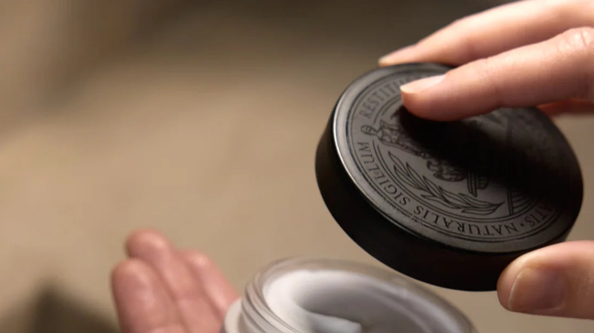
The round lid at 445,182 width (m)?
Answer: 0.070 metres
How far does the round lid at 445,182 lie from the point of view of this shot (m)?
Answer: 0.403 metres
